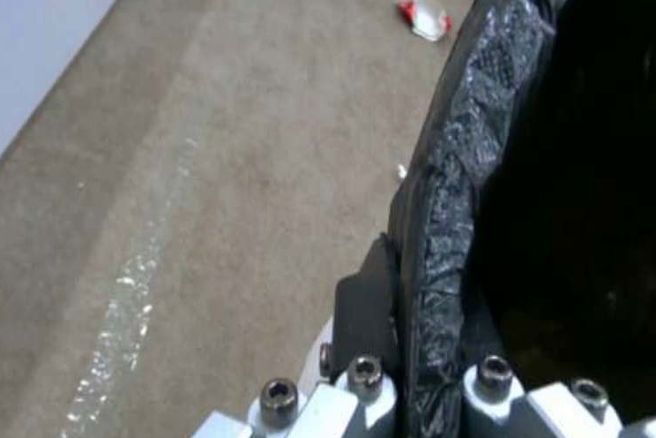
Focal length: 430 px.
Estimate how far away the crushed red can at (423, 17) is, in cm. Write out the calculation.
Real size ~ 9.8 cm
Edges: (412, 24), (442, 6)
Size in pixels = sqrt((442 - 412)**2 + (24 - 6)**2) = 35 px
Depth = focal length * real size / size in pixels = 430 * 9.8 / 35 = 120.4 cm
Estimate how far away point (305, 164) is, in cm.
77.4
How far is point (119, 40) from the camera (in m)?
0.773
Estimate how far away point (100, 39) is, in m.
0.756
